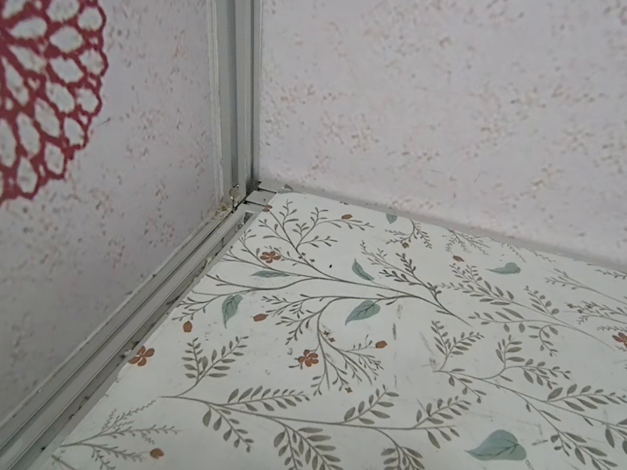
Q1. Pixel (x=26, y=125) is it farther from camera than pixel (x=435, y=268)? Answer yes or no.
A1. No.

Q2. Of the two, pixel (x=515, y=3) and pixel (x=201, y=450), which one is farther back?
A2. pixel (x=515, y=3)

Q3. How much distance lies between pixel (x=201, y=450) and pixel (x=15, y=426), point to point, in inches?
A3. 4.9

Q4. Compute the depth of pixel (x=113, y=26) in camera coordinates. [inches]
A4. 12.7

Q5. how far pixel (x=113, y=26) from pixel (x=435, y=268)
[inches]
A5. 11.4

Q6. Need depth of pixel (x=263, y=339) from the camera. [inches]
A6. 11.8

